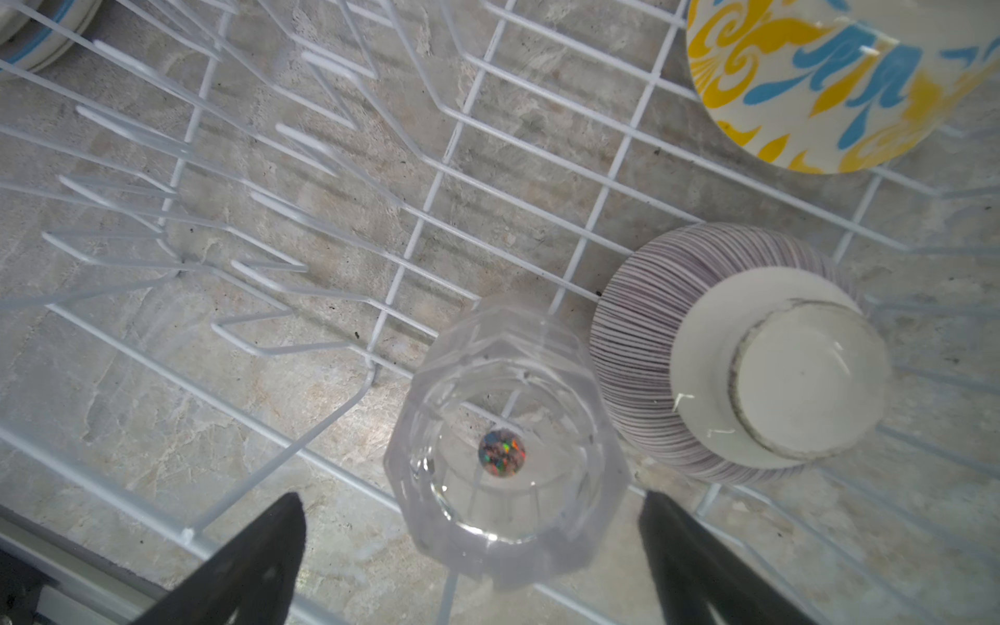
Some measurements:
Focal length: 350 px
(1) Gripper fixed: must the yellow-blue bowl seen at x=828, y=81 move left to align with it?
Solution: Yes
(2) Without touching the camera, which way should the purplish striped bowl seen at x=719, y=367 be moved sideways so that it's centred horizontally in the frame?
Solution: Left
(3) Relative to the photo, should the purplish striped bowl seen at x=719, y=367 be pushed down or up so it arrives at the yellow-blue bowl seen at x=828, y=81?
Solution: Up
